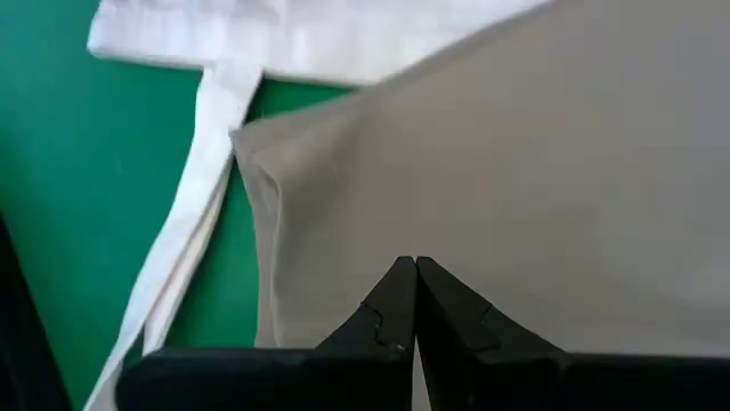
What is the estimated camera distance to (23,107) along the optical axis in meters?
0.216

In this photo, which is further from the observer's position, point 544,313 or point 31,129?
point 31,129

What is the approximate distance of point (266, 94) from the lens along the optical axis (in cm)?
18.2

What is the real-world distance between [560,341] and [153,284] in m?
0.188

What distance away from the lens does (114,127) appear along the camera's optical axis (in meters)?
0.201

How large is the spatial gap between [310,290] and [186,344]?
0.070 meters

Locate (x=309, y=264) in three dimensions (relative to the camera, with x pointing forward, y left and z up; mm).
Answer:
(168, 27, -25)

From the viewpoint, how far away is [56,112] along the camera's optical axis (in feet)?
0.689

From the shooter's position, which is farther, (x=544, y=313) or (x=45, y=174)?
(x=45, y=174)

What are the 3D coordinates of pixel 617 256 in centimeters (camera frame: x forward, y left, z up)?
(14.7, -10.0, -1.9)

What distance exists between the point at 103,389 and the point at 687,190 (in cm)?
27.6

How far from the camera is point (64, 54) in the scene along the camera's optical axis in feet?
0.702

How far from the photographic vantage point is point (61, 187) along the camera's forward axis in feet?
0.668

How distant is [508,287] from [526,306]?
11mm

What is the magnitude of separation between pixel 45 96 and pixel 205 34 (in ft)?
0.365

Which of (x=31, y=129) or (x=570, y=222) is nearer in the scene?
(x=570, y=222)

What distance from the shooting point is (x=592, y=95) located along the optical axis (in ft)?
0.490

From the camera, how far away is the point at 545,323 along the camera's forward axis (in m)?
0.151

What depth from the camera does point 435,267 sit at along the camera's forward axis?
0.315 feet

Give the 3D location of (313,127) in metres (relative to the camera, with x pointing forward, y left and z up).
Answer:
(0.168, 0.025, 0.037)

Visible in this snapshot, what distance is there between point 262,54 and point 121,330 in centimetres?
15.5
